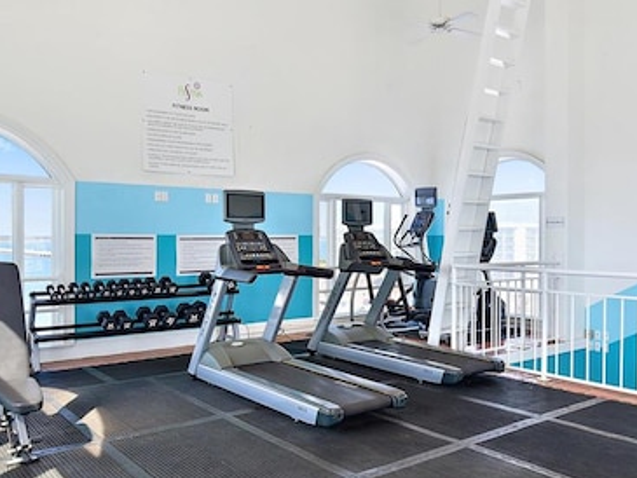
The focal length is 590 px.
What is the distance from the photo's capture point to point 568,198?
7.40m

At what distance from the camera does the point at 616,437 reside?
4106mm

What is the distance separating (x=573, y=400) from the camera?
4.97 m

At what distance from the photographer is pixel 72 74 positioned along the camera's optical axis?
661cm

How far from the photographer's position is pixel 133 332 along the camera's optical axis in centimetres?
663

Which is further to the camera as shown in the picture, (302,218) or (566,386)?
(302,218)

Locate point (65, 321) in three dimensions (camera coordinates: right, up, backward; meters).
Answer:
(-2.80, -0.91, -6.66)

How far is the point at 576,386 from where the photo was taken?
540cm

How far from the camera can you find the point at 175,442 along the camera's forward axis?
13.5 ft

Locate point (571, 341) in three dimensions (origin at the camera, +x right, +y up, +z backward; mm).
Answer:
(2905, -1160, -6750)

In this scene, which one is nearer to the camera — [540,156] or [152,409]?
[152,409]

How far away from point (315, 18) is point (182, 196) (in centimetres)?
338

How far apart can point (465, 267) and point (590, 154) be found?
280 cm

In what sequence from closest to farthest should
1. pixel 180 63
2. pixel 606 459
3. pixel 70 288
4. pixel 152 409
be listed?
pixel 606 459 → pixel 152 409 → pixel 70 288 → pixel 180 63

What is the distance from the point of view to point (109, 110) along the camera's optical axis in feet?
22.5

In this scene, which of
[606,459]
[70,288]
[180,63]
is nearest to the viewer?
[606,459]

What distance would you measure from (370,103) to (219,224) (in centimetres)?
322

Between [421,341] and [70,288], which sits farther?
[421,341]

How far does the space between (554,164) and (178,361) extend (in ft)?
17.1

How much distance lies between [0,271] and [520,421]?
3.95 meters

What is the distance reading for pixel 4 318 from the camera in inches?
162

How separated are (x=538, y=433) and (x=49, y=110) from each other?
5765mm

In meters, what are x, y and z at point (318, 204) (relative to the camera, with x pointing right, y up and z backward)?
(0.01, 0.51, -8.60)
